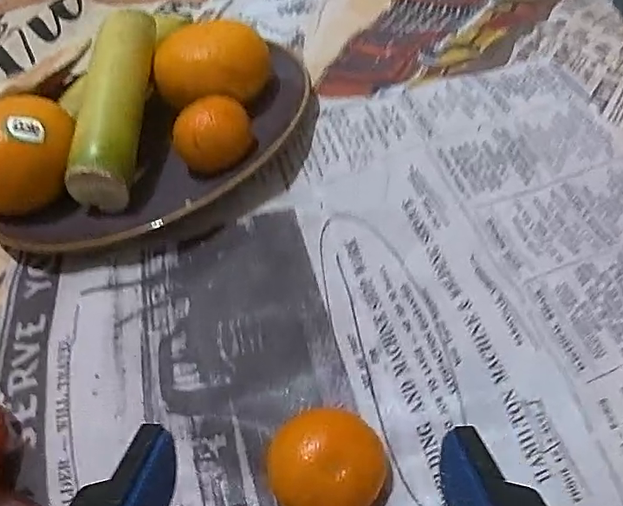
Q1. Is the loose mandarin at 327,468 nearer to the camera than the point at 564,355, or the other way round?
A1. loose mandarin at 327,468

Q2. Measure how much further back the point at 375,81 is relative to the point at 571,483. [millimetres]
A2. 155

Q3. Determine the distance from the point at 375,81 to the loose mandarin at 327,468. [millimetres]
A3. 222

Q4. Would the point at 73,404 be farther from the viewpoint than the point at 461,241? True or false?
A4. false

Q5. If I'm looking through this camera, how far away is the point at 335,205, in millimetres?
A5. 235

